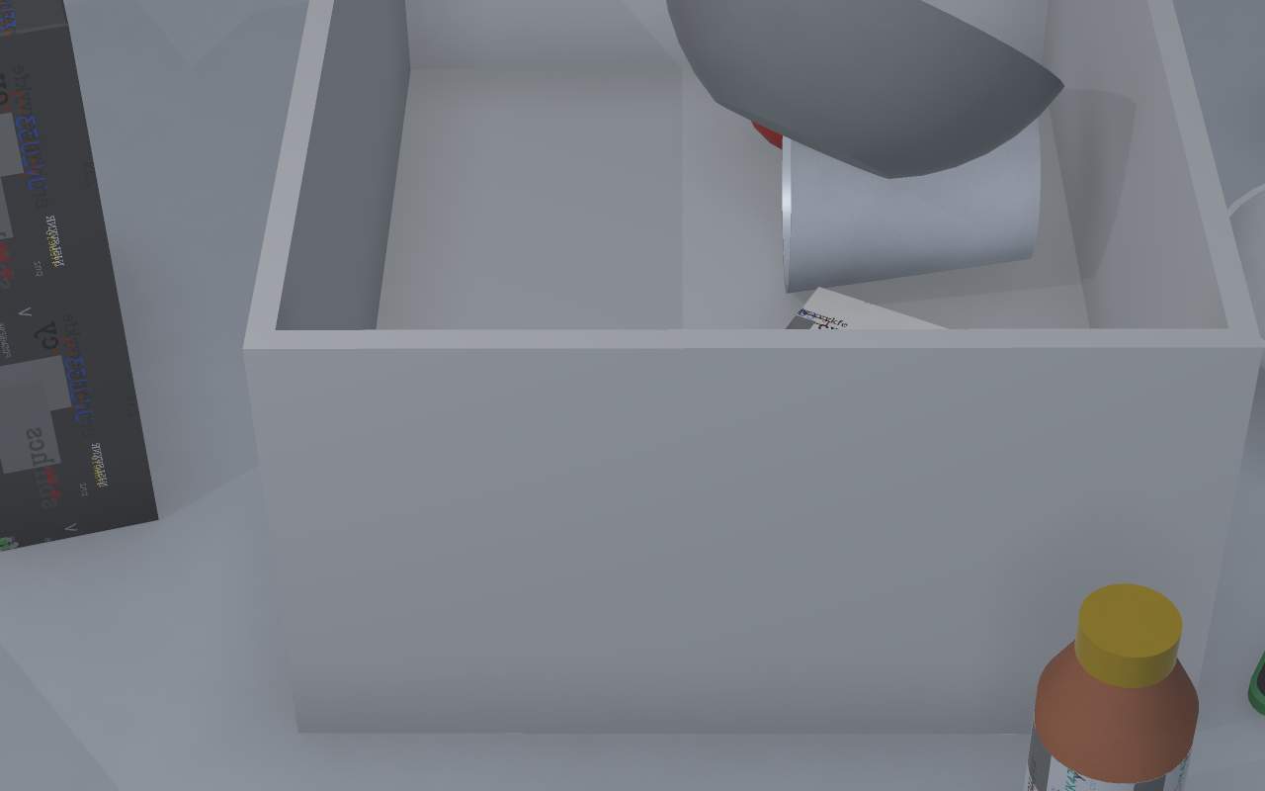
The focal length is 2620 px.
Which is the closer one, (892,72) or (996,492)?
(996,492)

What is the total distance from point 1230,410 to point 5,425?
41.9 centimetres

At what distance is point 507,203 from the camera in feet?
3.61

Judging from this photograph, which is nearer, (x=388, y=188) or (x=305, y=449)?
(x=305, y=449)

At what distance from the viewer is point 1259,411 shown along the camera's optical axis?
3.286 feet

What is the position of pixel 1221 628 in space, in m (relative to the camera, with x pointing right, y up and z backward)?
(0.206, -0.081, -0.916)

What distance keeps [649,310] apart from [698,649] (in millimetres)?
224

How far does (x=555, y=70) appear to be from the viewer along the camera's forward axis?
1175 millimetres

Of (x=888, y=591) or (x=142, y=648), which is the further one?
(x=142, y=648)

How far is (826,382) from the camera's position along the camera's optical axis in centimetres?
77.9

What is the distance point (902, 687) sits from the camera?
0.87 metres

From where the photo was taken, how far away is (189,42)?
47.30 inches

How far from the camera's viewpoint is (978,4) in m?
1.15

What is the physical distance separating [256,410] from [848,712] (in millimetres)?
228

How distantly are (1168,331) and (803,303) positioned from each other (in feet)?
0.95

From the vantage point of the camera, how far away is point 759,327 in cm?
103.8

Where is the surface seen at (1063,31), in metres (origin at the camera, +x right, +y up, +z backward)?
(0.182, 0.154, -1.104)
